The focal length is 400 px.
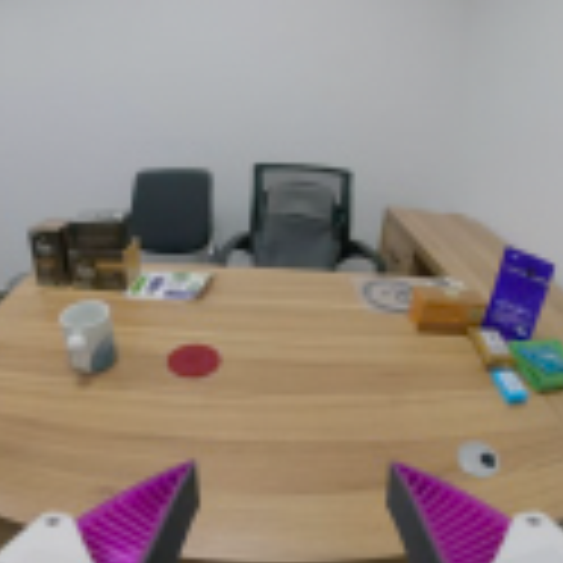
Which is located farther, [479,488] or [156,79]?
[156,79]

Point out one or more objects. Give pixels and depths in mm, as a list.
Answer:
- purple box [519,283]: 742 mm
- wooden counter [288,397]: 586 mm
- small red disc [197,356]: 666 mm

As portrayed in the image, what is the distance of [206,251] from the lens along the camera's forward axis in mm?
2079

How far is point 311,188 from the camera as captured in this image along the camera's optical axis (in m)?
1.59

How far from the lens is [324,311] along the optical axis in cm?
83.6

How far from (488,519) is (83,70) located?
2.32 meters

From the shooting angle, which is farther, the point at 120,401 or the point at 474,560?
the point at 120,401

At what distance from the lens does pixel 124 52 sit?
66.36 inches

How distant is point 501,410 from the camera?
0.57 metres

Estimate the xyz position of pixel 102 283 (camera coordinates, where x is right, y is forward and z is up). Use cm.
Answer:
(-41.3, 84.9, 0.2)

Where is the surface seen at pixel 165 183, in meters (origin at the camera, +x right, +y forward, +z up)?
(-0.529, 1.729, 0.454)

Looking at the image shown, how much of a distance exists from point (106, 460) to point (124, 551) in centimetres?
43.5

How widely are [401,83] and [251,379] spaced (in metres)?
1.82

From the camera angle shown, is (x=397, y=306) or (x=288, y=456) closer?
(x=288, y=456)

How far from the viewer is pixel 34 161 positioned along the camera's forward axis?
74.30 inches

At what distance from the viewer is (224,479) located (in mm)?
441

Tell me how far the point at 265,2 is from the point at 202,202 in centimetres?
109.3

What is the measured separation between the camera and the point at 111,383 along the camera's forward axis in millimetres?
580
